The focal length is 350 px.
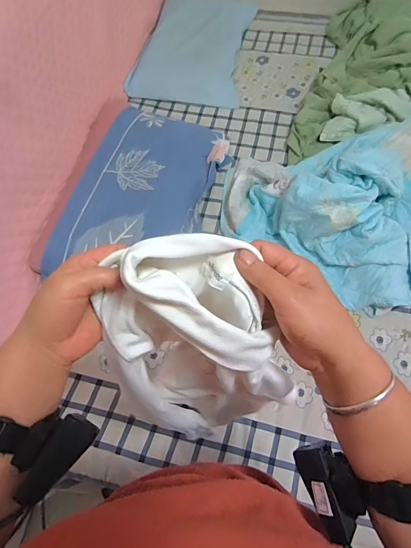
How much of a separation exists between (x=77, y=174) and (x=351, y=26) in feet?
4.030

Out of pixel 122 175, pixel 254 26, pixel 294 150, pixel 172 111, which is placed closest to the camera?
pixel 122 175

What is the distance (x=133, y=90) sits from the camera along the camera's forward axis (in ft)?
4.295

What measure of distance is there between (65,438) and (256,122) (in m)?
1.255

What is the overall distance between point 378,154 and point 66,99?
92.6 cm

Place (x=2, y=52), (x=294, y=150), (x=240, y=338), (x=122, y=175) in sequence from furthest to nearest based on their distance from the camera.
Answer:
1. (x=294, y=150)
2. (x=122, y=175)
3. (x=2, y=52)
4. (x=240, y=338)

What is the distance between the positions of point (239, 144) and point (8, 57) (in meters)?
0.727

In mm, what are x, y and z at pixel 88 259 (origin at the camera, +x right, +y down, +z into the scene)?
(-108, -13, 323)

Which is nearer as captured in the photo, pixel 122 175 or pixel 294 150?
pixel 122 175

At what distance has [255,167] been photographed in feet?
3.538

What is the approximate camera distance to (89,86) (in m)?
1.126

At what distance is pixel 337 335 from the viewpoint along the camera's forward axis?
0.272 meters

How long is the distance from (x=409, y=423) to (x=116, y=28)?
1453mm

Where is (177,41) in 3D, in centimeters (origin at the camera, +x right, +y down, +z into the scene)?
(-11.5, -96.5, 141.8)

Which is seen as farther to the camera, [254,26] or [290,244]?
[254,26]

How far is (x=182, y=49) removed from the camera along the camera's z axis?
1404 mm

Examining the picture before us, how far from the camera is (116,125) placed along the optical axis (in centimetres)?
112.4

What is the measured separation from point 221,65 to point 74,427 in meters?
1.484

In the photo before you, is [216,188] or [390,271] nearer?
[390,271]

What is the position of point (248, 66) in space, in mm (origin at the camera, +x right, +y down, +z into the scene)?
(178, -858, 1408)

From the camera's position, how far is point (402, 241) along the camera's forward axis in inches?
37.39

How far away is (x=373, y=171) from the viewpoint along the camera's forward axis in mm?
891

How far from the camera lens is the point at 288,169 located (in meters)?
1.089
